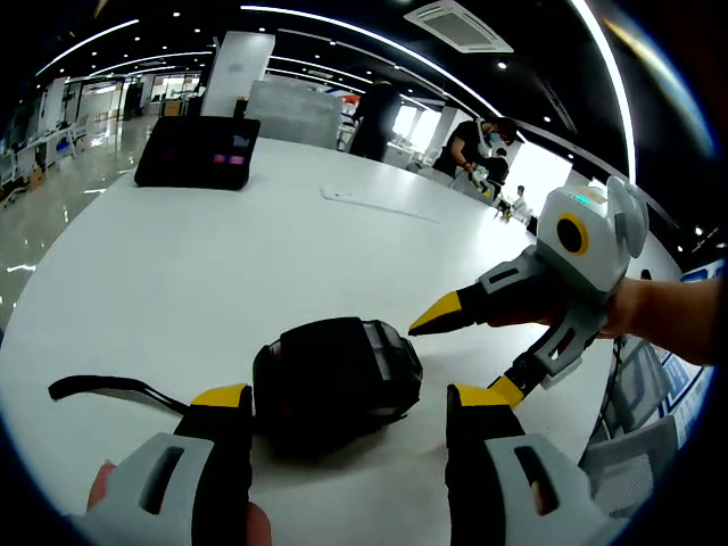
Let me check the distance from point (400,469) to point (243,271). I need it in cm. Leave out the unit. 22.6
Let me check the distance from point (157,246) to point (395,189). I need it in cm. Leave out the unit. 65.3
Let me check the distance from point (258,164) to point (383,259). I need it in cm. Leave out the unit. 41.8
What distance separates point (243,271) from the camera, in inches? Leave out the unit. 9.0
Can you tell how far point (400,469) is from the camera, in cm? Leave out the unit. 12.5
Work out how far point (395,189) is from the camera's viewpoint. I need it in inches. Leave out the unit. 27.8
